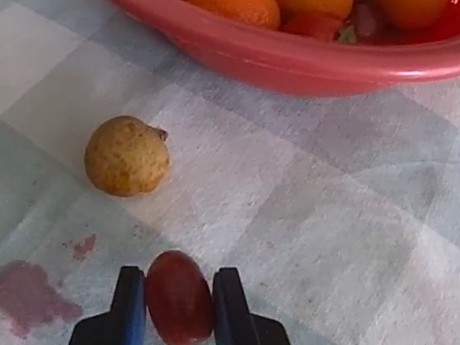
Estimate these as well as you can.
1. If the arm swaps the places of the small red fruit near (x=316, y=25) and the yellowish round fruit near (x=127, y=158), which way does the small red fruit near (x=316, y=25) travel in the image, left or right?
left
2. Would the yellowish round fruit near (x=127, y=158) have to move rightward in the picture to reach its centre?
yes
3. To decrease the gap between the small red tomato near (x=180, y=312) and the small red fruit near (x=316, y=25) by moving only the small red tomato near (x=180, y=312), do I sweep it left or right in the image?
right
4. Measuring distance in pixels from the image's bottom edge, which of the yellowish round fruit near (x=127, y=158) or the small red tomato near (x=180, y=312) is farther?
the yellowish round fruit
